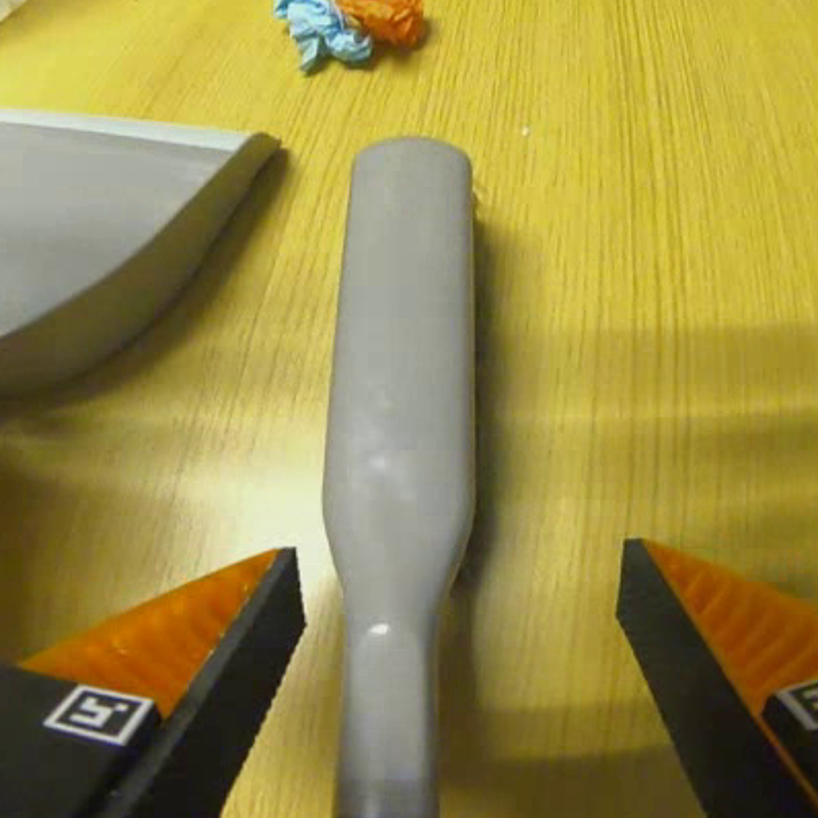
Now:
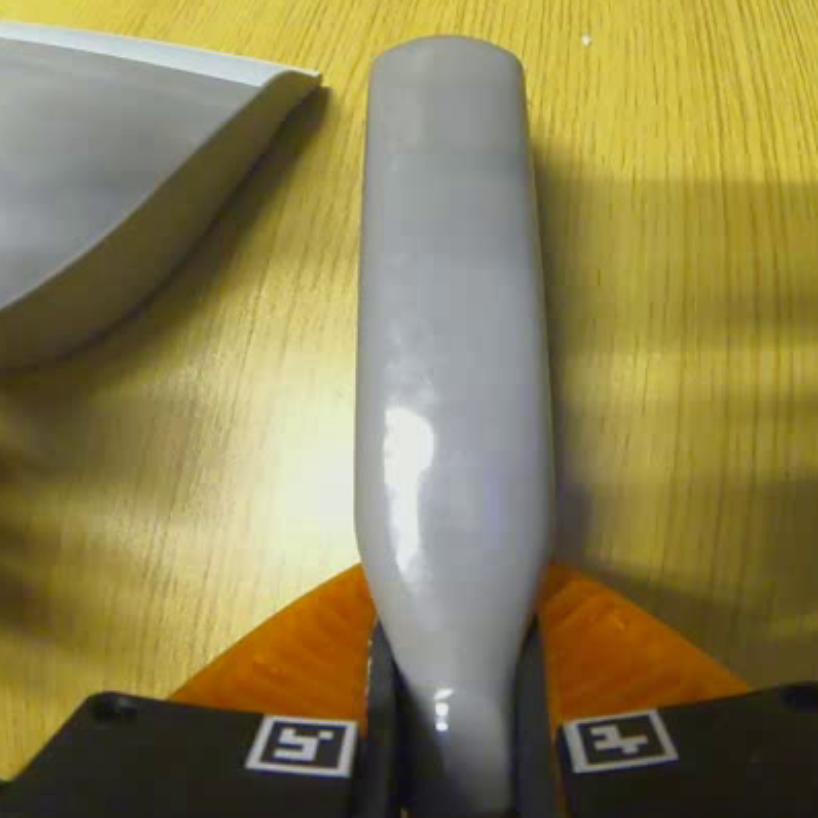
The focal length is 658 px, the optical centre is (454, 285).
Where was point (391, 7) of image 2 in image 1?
[366, 100]
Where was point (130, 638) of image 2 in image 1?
hidden
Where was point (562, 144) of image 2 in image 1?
[500, 223]
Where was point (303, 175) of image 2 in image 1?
[273, 226]
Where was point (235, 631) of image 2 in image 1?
hidden
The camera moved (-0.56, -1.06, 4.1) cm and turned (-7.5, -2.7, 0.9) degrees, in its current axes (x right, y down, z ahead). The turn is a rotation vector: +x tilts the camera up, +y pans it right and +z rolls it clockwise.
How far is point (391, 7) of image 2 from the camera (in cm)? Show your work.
Match in image 1: (366, 100)
Lens distortion: too large to triangulate
Depth by eye ≈ 22.1 cm
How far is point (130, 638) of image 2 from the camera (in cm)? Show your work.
Match in image 1: hidden, so can't triangulate
Depth by eye ≈ 14.5 cm
